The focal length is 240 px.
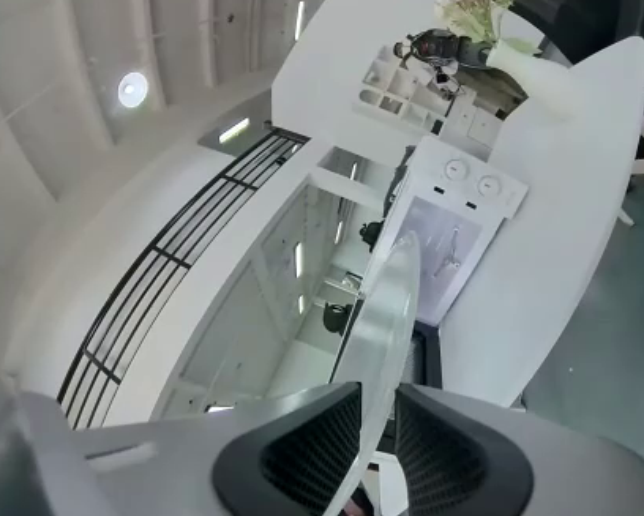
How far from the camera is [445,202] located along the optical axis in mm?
459

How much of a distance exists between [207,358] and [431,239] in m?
3.50

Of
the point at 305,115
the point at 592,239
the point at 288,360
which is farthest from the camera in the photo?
the point at 288,360

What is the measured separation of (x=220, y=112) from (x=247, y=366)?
4.82 meters

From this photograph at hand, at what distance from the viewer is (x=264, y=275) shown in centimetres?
385.8

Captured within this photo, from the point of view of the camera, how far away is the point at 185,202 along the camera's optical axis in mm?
3451

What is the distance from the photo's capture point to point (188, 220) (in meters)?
3.29

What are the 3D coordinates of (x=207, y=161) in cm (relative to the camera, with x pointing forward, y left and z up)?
(391.3, 195.7, 159.4)

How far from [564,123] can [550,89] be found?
0.11 meters

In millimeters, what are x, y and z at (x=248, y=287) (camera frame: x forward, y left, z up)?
(3571, 1086, -428)

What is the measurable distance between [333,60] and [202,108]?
9.549 ft

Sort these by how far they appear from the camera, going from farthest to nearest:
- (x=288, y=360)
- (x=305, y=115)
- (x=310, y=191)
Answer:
(x=288, y=360) → (x=310, y=191) → (x=305, y=115)

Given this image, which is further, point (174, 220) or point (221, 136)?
point (221, 136)

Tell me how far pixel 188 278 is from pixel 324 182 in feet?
7.49

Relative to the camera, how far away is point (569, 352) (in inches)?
25.75

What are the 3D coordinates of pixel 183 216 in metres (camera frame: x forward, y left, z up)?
(3.318, 1.956, 0.580)

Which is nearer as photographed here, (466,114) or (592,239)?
(592,239)

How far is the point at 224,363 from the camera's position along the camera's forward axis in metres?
3.59

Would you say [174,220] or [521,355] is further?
[174,220]

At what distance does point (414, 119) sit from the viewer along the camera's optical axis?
2662 mm

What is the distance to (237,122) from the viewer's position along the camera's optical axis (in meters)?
4.40

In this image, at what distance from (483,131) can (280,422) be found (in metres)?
3.28

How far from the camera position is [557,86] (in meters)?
0.25
